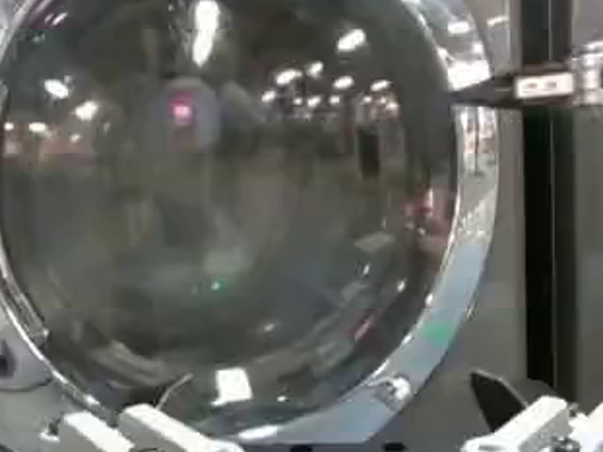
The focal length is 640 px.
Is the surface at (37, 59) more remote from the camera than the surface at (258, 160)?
no

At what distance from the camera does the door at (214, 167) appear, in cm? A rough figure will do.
58 cm

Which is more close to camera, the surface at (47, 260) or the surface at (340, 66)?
the surface at (47, 260)

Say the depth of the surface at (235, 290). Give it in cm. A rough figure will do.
60 cm

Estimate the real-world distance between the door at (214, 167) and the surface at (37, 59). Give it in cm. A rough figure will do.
17 cm

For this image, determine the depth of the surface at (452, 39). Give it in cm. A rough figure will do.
61 cm

